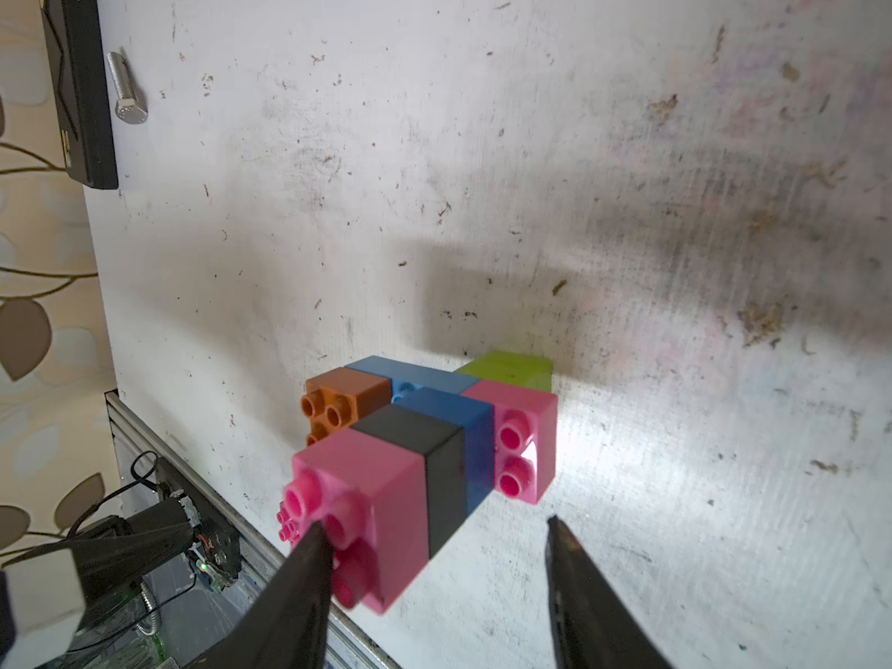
How far into the scene is the bolt at pixel (130, 108), counting from the camera?
A. 70.8 cm
B. 34.4 cm
B. 34.4 cm
pointing at the bolt at pixel (130, 108): required horizontal and vertical move
A. 28.8 cm left and 10.2 cm up
B. 28.8 cm left and 10.2 cm down
C. 28.8 cm right and 10.2 cm down
D. 28.8 cm right and 10.2 cm up
A. 28.8 cm left and 10.2 cm up
For alignment with the pink end brick at pixel (524, 416), how much vertical motion in the tool frame does the gripper need?
0.3 cm up
Lateral offset direction of the pink end brick at pixel (524, 416) relative to the TCP: left or right?
A. right
B. left
A. right
Must the jaws be moved left so they line up with the orange brick at pixel (344, 395)?
A. No
B. Yes
B. Yes
